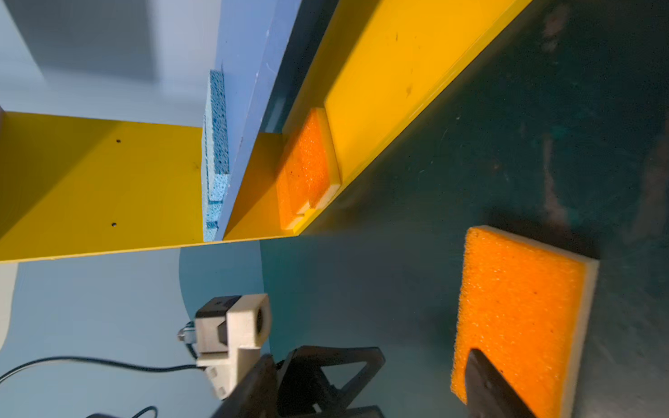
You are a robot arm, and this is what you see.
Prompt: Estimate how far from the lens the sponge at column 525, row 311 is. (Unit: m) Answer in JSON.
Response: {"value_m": 0.166}

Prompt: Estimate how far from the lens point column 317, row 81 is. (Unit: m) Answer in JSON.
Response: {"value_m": 0.442}

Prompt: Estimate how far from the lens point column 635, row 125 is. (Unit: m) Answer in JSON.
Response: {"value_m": 0.129}

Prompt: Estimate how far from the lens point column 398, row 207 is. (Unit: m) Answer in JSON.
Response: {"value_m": 0.299}

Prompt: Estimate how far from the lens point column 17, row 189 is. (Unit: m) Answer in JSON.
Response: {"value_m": 0.444}

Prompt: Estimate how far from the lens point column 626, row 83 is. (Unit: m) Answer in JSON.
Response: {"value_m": 0.131}

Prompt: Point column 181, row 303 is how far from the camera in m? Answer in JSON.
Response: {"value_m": 0.839}

